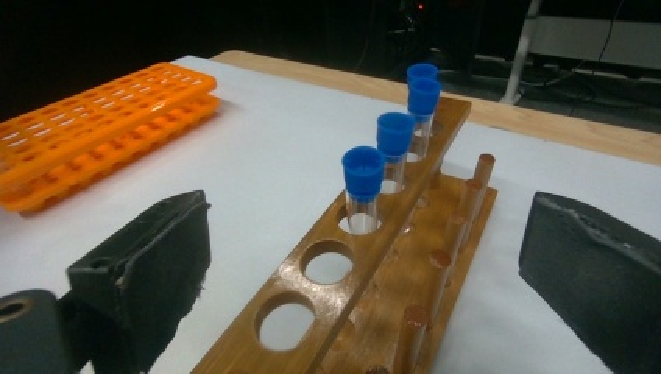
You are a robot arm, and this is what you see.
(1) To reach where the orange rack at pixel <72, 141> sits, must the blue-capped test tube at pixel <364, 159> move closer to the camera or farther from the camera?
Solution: farther
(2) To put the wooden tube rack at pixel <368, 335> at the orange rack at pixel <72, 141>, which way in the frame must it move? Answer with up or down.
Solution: up
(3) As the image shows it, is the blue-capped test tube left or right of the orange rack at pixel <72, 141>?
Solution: right
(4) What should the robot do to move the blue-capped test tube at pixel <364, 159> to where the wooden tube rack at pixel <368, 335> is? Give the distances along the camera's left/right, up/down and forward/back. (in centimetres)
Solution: right: 0.9cm / down: 9.4cm / forward: 5.8cm
